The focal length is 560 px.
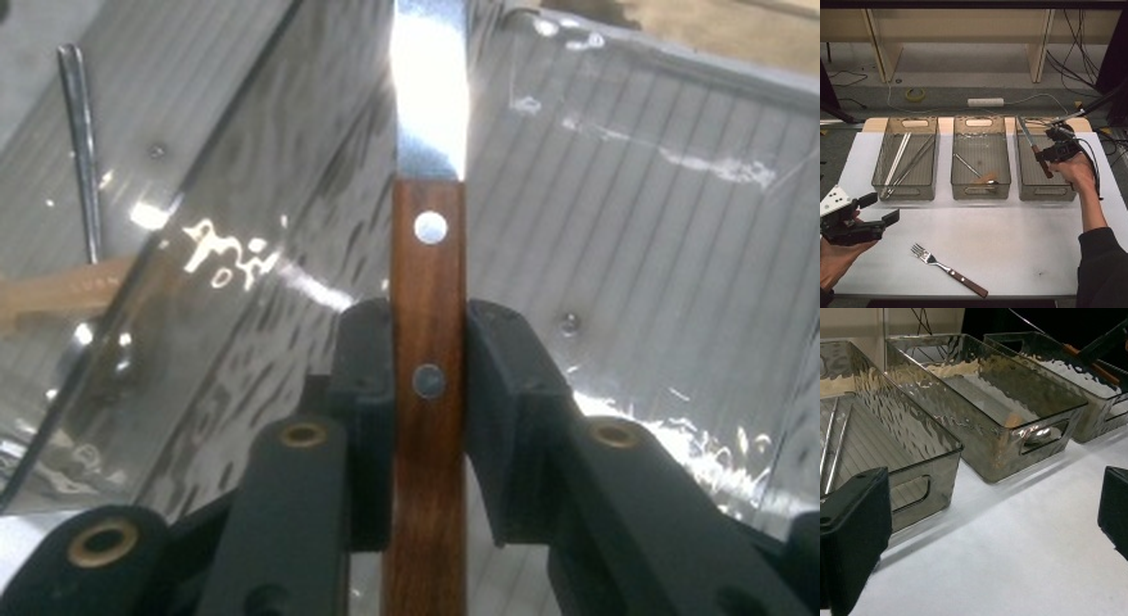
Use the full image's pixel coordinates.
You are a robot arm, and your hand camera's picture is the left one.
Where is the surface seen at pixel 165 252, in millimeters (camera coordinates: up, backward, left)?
(15, -144, 65)

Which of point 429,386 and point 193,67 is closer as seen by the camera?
point 429,386

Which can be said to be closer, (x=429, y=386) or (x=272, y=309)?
(x=429, y=386)

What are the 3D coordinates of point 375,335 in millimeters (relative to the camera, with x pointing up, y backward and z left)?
(-4, -82, 5)

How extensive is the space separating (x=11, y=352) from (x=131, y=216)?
7.3cm

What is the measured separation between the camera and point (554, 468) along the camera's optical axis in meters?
0.071

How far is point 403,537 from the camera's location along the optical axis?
0.279 ft

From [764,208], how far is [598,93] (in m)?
0.077

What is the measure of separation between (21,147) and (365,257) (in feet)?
0.558

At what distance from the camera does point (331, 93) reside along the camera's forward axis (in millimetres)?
202

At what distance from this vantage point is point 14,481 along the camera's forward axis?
0.409 feet

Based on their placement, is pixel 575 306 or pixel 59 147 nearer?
pixel 575 306

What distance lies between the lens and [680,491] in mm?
60

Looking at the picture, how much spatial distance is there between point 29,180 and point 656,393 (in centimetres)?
27.2

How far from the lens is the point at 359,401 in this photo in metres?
0.067

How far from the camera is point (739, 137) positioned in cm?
22.3

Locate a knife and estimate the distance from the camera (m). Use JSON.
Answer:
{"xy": [429, 296], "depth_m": 0.085}

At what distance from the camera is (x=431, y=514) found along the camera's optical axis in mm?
85
